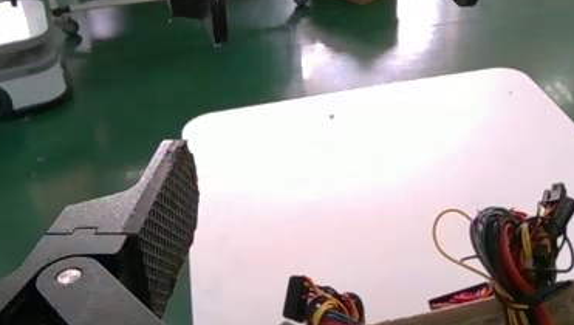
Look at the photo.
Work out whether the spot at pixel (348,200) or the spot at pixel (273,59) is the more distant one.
the spot at pixel (273,59)

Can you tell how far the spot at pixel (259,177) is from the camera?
roughly 915 mm

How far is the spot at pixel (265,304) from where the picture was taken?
roughly 739 mm

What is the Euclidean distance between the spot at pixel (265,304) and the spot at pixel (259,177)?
roughly 220 mm

